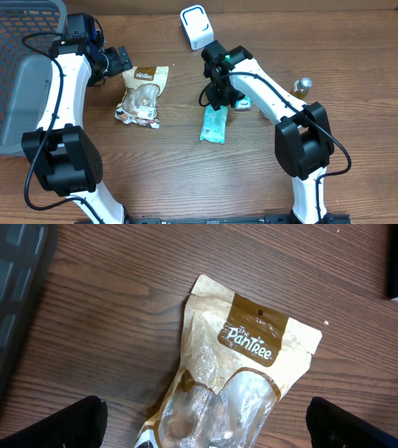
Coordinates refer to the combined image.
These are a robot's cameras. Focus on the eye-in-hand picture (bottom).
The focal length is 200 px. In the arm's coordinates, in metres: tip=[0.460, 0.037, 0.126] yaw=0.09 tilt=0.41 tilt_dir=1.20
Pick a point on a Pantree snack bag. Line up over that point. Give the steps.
Pantree snack bag: at (242, 380)
Where the gripper would land: (175, 356)
Gap right in the image ≈ 0.067 m
Gap up in the image ≈ -0.022 m
Image right, in the arm's axes = (cos(yaw), sin(yaw)) = (cos(0.09), sin(0.09)) = (0.996, 0.090)
Image up, in the arm's axes = (-sin(yaw), cos(yaw)) = (-0.090, 0.996)
Move = gap right × image right + gap up × image up = 0.067 × (0.996, 0.090) + (-0.022) × (-0.090, 0.996) = (0.069, -0.016) m
New position = tip + move = (0.460, 0.037) + (0.069, -0.016) = (0.529, 0.021) m
Length of the move = √(0.069² + (-0.016)²) = 0.071 m
Already lined up (within 0.02 m)? 0.071 ≥ 0.02, so no
